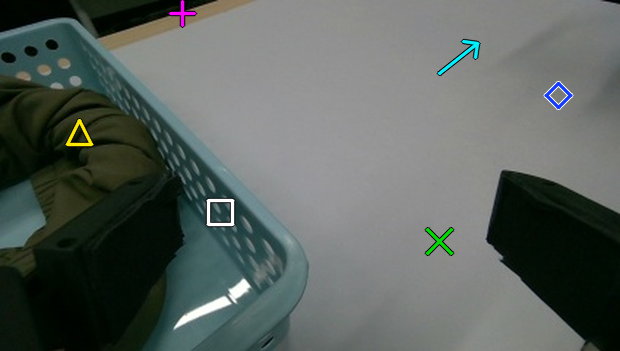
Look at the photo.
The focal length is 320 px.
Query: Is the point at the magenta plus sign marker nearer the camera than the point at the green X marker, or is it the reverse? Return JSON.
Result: {"answer": "point at the green X marker"}
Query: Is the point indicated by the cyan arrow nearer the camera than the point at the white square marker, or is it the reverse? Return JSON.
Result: {"answer": "point at the white square marker"}
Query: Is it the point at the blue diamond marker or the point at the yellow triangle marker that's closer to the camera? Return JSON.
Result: {"answer": "point at the yellow triangle marker"}
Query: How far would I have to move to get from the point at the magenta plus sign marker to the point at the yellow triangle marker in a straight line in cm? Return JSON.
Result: {"answer_cm": 36.8}
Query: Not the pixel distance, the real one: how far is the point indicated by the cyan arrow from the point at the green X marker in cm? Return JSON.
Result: {"answer_cm": 28.5}
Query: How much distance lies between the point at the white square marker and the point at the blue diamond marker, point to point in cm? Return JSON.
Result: {"answer_cm": 32.7}
